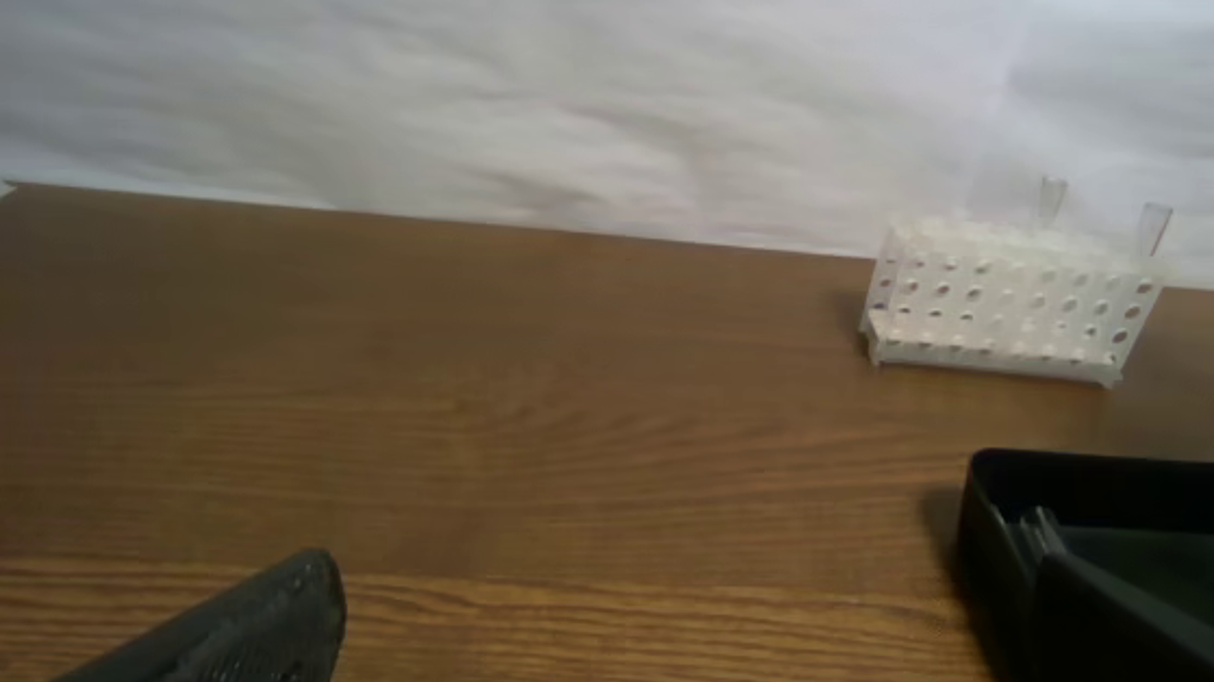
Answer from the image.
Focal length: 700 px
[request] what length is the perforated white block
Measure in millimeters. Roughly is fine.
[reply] 188 mm.
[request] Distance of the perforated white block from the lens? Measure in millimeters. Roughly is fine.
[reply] 467 mm.
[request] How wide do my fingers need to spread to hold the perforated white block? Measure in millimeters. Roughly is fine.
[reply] 98 mm.
